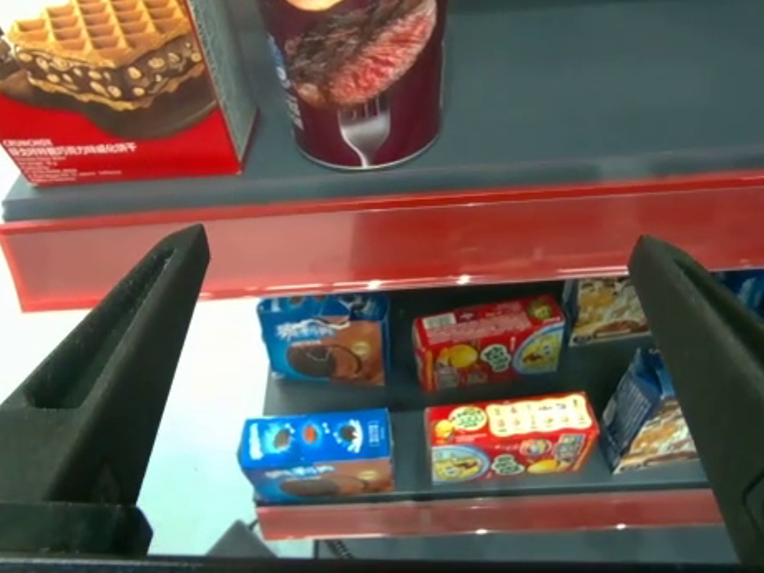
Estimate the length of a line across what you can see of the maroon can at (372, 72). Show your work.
Physical span ~ 6.1 cm
Edge pixels: (278, 72), (440, 72)
Span in the image = 440 - 278 = 162 px
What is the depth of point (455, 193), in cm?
21.6
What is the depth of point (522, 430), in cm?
42.9
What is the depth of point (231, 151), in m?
0.217
